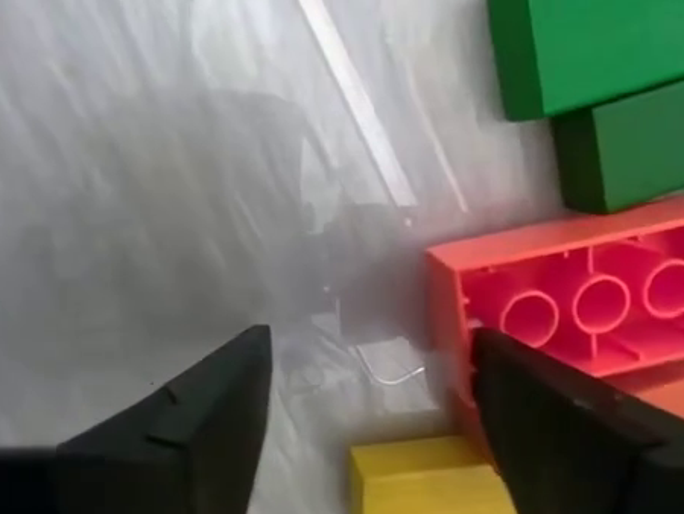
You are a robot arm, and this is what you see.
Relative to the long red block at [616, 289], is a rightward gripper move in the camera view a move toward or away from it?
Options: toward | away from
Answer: toward
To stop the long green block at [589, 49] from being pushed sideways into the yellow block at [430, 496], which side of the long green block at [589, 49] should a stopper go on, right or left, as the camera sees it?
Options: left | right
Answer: left
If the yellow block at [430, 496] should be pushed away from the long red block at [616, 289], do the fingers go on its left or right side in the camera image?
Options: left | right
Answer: right
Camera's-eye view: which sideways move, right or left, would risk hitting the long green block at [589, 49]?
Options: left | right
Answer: right
